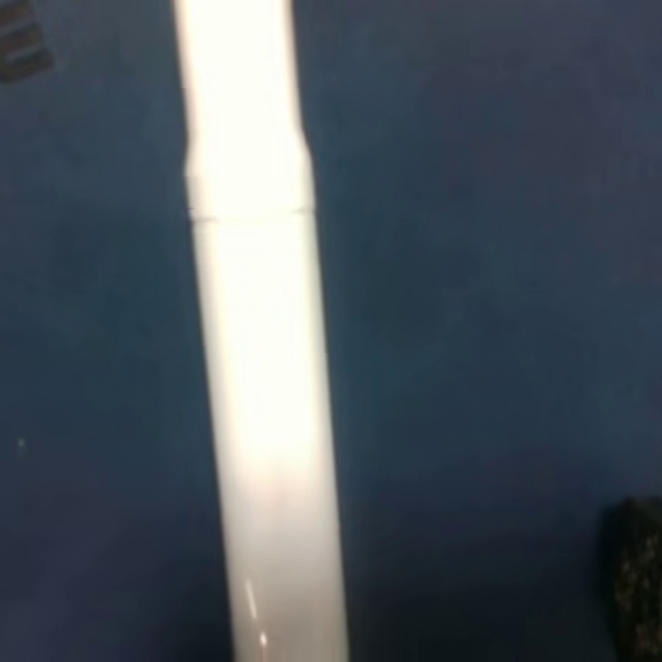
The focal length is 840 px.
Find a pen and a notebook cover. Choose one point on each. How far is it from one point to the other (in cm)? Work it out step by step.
Pen: at (254, 345), depth ≈ 11.4 cm
Notebook cover: at (495, 276), depth ≈ 12.4 cm
Difference in the image plane ≈ 3.7 cm
Depth difference = 12.4 - 11.4 = 1.0 cm
Straight-line distance = √(difference in the image plane² + depth difference²) = √(3.7² + 1.0²) = 3.8 cm
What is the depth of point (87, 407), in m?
0.123
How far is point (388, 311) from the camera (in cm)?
12.3
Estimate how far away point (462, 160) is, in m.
0.121
